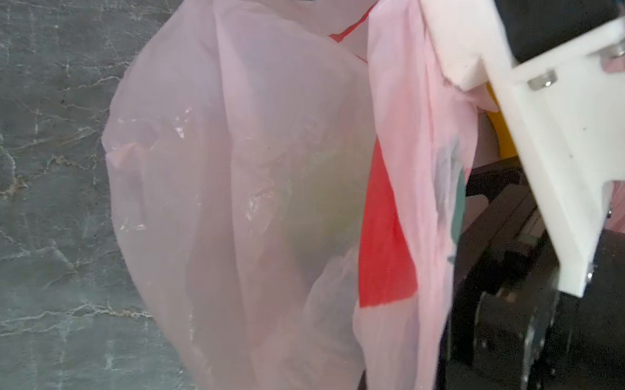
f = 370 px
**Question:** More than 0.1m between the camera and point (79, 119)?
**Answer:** Yep

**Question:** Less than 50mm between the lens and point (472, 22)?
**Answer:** Nope

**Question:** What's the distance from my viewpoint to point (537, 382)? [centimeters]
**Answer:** Around 9.3cm

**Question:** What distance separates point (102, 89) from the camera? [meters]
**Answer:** Around 0.207m

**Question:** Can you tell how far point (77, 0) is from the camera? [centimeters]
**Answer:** Around 21.1cm

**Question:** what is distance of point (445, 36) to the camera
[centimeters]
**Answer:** Around 8.2cm

